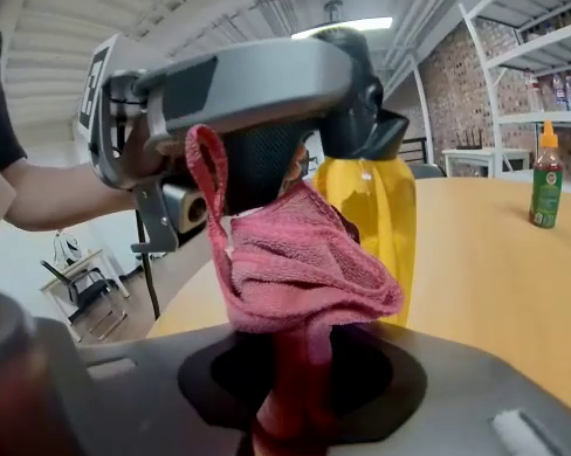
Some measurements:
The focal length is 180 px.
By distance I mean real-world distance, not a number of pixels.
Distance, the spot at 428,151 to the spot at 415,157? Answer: ~1.3 feet
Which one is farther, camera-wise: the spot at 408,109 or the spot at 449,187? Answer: The more distant is the spot at 408,109.
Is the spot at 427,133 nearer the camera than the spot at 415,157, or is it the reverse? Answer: Pretty sure it's the spot at 427,133.
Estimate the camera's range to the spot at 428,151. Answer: 8.1 feet, roughly.
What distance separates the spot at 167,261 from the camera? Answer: Somewhere near 9.7 feet.
